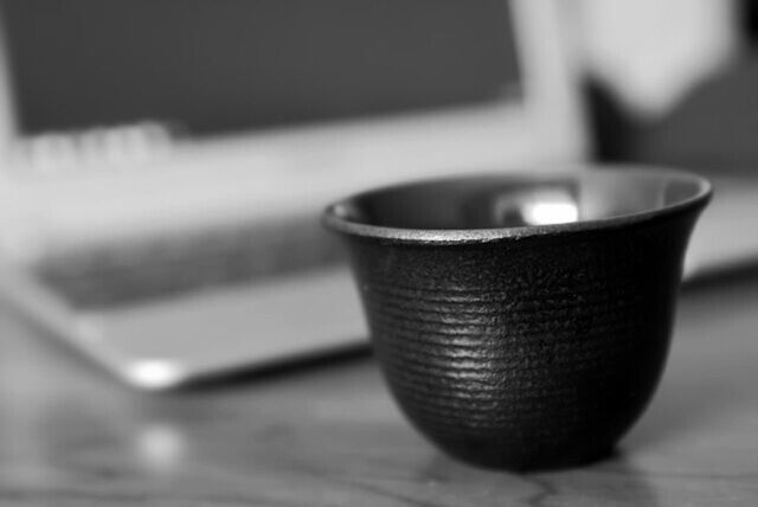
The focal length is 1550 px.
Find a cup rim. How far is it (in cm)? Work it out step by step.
Position in the image: (521, 230)
Opposite edges: (326, 226), (710, 187)
Apparent size = √((710 − 326)² + (226 − 187)²) = 386 px
Physical size ≈ 8.3 cm
Depth = focal length × physical size / apparent size = 1550 × 8.3 / 386 = 33.3 cm
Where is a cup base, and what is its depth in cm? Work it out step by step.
Position in the image: (525, 459)
Opposite edges: (445, 453), (610, 455)
Apparent size = √((610 − 445)² + (455 − 453)²) = 165 px
Physical size ≈ 3.8 cm
Depth = focal length × physical size / apparent size = 1550 × 3.8 / 165 = 35.7 cm
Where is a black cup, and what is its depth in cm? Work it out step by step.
Position in the image: (524, 303)
Opposite edges: (371, 325), (676, 286)
Apparent size = √((676 − 371)² + (325 − 286)²) = 307 px
Physical size ≈ 6.8 cm
Depth = focal length × physical size / apparent size = 1550 × 6.8 / 307 = 34.3 cm
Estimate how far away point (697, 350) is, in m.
0.46
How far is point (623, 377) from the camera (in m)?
0.35
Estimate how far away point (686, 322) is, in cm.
49.0
